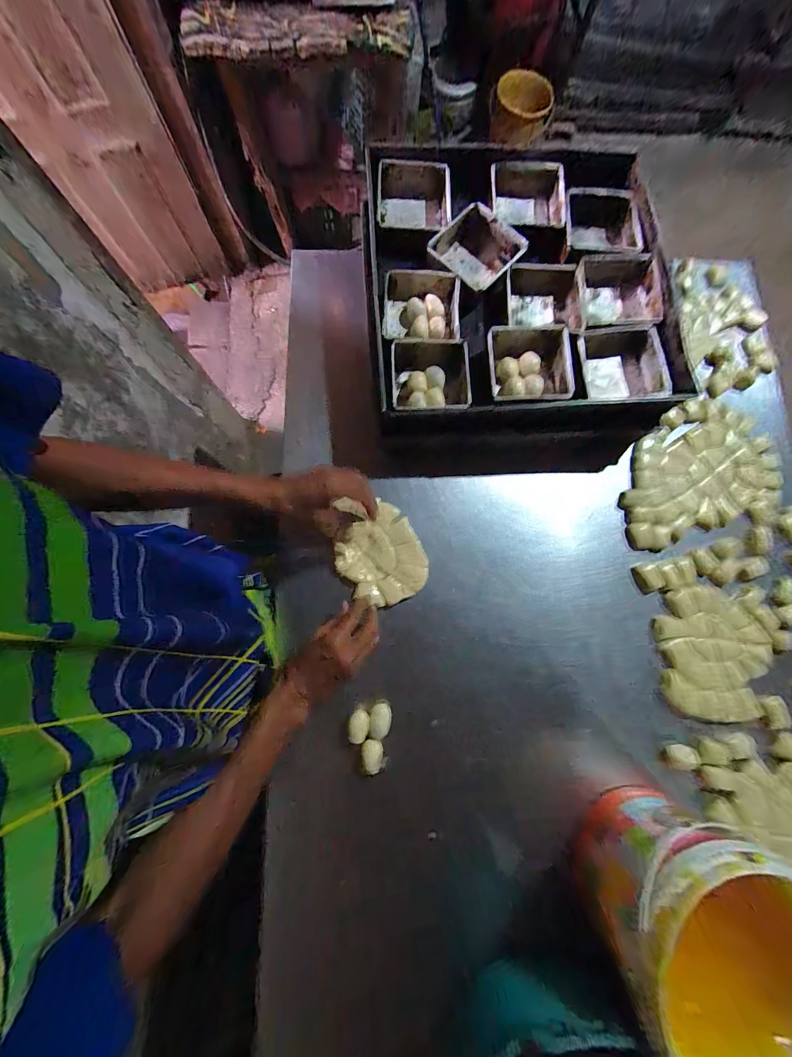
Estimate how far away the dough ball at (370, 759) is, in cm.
48.1
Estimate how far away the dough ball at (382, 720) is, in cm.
49.1
